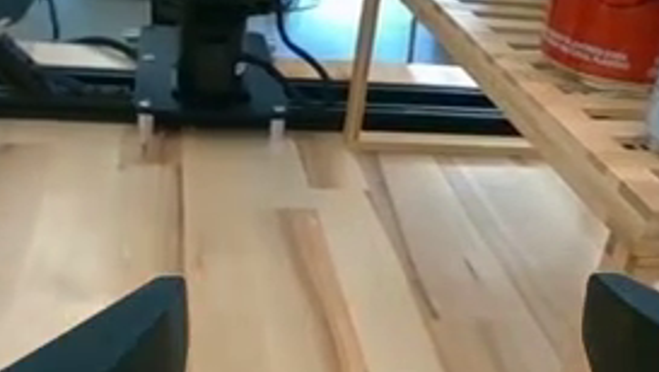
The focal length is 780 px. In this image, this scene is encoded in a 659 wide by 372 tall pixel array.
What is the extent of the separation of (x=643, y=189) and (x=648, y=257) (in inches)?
0.88

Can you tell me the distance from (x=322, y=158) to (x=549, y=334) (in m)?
0.236

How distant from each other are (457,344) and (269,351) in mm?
106

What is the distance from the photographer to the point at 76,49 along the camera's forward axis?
0.764 metres

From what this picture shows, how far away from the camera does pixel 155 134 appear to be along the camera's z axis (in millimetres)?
622

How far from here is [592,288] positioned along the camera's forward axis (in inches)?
4.17

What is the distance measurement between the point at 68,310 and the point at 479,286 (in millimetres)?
245

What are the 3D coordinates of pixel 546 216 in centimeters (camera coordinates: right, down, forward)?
(16.3, 2.3, 58.7)

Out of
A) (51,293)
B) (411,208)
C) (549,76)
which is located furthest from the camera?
(411,208)

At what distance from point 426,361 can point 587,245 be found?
0.194 metres

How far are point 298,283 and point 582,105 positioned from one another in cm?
21.4

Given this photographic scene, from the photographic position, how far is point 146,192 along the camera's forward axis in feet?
1.774

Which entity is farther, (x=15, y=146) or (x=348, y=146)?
(x=348, y=146)

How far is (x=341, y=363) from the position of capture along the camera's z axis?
0.415 metres

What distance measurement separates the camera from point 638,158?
0.279 metres

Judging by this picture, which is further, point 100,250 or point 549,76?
point 100,250

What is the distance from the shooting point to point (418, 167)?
0.630 meters

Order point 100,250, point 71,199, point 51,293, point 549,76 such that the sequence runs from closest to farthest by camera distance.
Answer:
point 549,76 < point 51,293 < point 100,250 < point 71,199

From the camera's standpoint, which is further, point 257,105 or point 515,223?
point 257,105

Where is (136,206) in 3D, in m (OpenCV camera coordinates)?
(-0.130, 0.014, 0.523)

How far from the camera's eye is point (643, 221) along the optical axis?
249 millimetres

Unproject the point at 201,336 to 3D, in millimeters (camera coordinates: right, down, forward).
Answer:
(-68, 80, 417)

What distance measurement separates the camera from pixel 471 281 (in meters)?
0.496
